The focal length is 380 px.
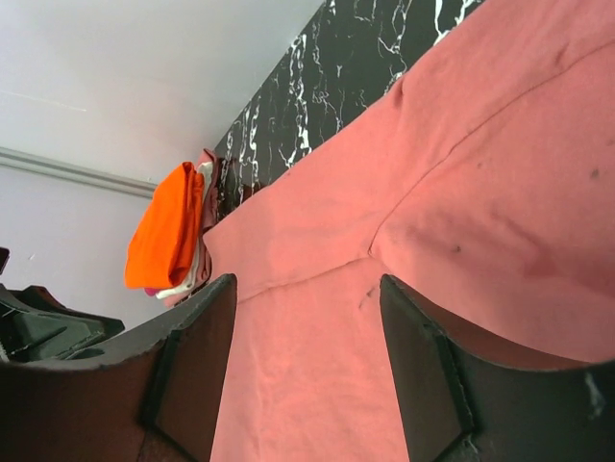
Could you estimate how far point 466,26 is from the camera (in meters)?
0.25

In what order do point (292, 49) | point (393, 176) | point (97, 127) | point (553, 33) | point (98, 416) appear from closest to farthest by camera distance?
point (98, 416) → point (553, 33) → point (393, 176) → point (292, 49) → point (97, 127)

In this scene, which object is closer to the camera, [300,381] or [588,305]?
[588,305]

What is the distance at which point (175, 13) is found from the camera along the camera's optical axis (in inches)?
19.05

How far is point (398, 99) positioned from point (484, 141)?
93 millimetres

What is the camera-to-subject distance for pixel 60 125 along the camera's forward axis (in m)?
0.68

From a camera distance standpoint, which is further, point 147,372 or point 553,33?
point 553,33

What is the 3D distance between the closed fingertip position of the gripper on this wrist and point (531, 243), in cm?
12.4

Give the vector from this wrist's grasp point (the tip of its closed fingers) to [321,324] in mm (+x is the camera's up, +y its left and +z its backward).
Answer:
(-61, -11, -190)

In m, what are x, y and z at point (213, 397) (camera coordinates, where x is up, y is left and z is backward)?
(-0.051, 0.030, -0.116)

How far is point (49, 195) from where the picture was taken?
30.88 inches

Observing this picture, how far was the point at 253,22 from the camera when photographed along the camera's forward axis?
0.50 m

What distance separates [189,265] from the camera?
615 millimetres

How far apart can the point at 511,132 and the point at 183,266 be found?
519 millimetres

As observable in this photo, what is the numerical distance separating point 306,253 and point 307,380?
11.9 cm

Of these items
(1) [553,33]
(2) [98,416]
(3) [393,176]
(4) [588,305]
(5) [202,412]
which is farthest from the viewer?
(3) [393,176]

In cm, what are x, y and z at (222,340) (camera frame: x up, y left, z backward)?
(-3.5, 3.0, -12.7)

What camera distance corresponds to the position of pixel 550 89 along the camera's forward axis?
19.7 cm

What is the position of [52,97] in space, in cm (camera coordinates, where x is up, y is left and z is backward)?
(22.7, 42.9, -61.6)

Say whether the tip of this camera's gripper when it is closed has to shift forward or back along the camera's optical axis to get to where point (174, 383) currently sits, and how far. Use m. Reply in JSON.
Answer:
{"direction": "back", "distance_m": 0.065}

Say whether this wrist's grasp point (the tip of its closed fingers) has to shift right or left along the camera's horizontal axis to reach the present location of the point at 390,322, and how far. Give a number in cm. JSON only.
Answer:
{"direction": "right", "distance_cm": 3.0}

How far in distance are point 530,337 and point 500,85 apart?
5.71 inches

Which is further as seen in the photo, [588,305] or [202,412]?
[588,305]

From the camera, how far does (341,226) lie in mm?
337

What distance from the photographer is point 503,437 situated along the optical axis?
0.06 metres

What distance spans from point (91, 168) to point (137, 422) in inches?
35.68

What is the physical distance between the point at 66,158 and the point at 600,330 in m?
0.92
